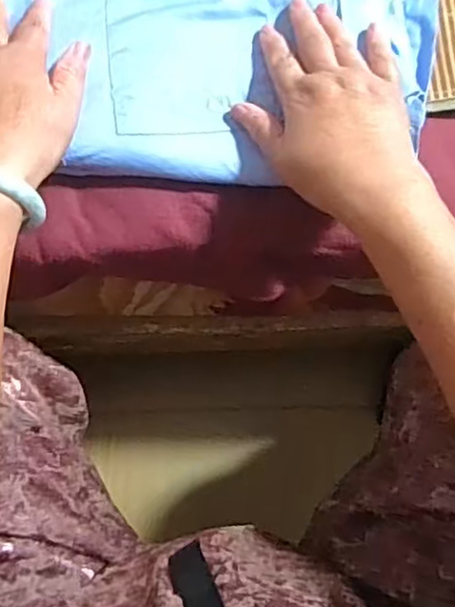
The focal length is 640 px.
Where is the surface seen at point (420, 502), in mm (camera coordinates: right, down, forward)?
(138, 142, 450)

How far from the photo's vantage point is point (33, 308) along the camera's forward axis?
575mm

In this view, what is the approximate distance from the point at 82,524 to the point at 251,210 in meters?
0.279

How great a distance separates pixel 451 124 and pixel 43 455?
1.312 ft

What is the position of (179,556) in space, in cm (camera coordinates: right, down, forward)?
(-3.5, 18.6, 46.3)

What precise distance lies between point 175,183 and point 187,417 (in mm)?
480

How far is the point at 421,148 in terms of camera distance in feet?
1.586

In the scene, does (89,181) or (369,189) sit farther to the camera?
(89,181)

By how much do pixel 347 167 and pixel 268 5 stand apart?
0.569ft

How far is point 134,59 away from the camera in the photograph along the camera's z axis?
46.8cm

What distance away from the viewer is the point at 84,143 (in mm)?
450

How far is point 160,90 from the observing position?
46.4cm

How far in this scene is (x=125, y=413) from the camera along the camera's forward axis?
2.855ft

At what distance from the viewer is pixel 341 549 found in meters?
0.506

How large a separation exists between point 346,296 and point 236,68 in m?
0.241

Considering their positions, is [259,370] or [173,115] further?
[259,370]

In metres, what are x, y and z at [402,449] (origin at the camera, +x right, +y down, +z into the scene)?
(0.135, 0.113, 0.489)

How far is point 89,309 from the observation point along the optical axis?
599mm

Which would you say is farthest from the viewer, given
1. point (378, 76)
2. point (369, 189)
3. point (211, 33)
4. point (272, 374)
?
point (272, 374)

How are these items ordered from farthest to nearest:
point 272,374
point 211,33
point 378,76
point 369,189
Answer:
point 272,374, point 211,33, point 378,76, point 369,189

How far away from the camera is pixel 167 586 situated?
0.428 meters

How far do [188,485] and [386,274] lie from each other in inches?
22.50
